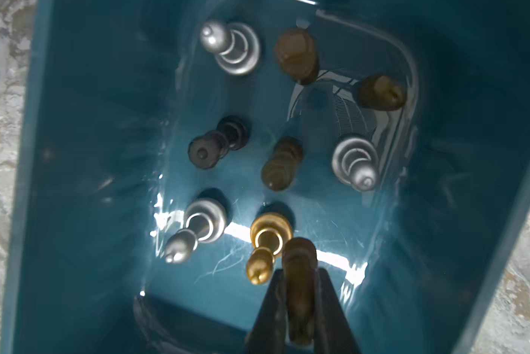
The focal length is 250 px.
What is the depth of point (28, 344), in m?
0.107
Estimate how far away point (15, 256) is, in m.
0.094
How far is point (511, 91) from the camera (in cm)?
8.9
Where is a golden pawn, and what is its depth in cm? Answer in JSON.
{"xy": [270, 230], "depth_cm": 13.7}
